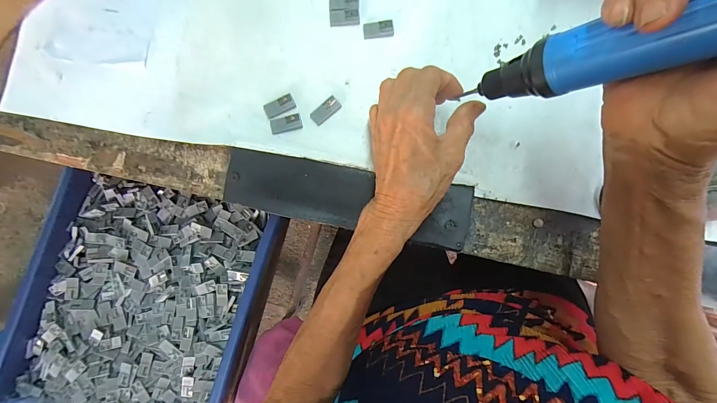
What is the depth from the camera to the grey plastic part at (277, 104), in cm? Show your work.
Opposite edges: (265, 113), (294, 99)
Physical size parallel to the image plane ≈ 2.9 cm
Size in pixels = √((294 - 265)² + (113 - 99)²) = 32 px
Focal length ≈ 320 px
Distance = focal length · physical size / size in pixels = 320 · 2.9 / 32 = 29.0 cm
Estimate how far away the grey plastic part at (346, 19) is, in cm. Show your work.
Opposite edges: (329, 19), (359, 17)
Physical size parallel to the image plane ≈ 2.8 cm
Size in pixels = √((359 - 329)² + (19 - 17)²) = 30 px
Distance = focal length · physical size / size in pixels = 320 · 2.8 / 30 = 29.9 cm
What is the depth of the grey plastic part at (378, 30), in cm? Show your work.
Opposite edges: (363, 32), (393, 27)
Physical size parallel to the image plane ≈ 2.9 cm
Size in pixels = √((393 - 363)² + (32 - 27)²) = 30 px
Distance = focal length · physical size / size in pixels = 320 · 2.9 / 30 = 30.9 cm
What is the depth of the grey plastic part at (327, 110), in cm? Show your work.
Opposite edges: (313, 121), (338, 100)
Physical size parallel to the image plane ≈ 3.0 cm
Size in pixels = √((338 - 313)² + (121 - 100)²) = 33 px
Distance = focal length · physical size / size in pixels = 320 · 3.0 / 33 = 29.1 cm
